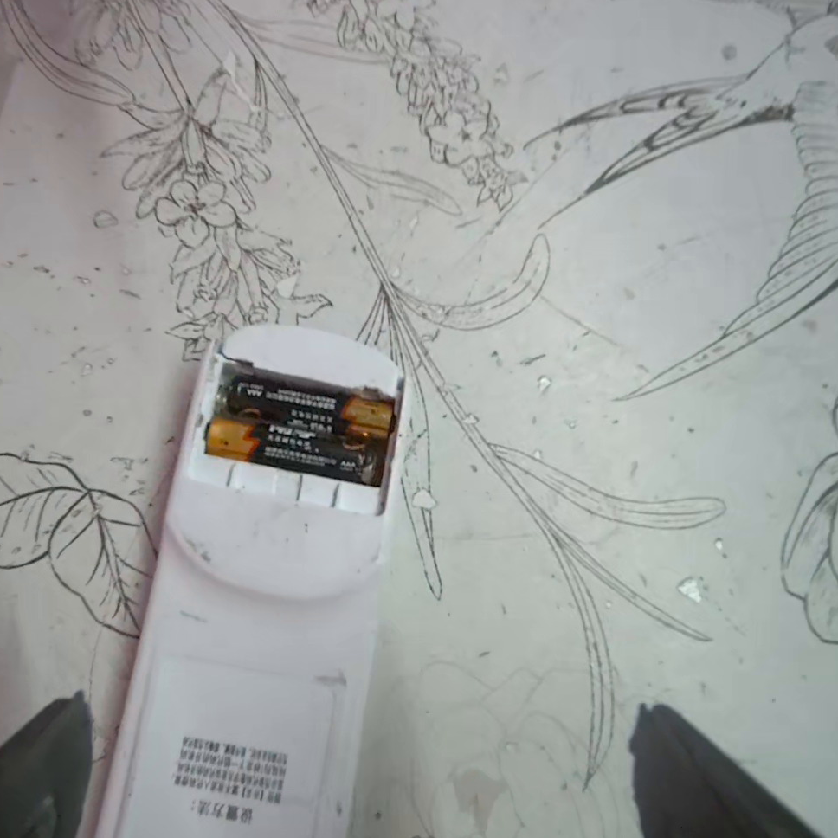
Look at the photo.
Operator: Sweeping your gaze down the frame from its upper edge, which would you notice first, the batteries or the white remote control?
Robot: the batteries
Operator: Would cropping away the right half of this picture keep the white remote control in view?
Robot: yes
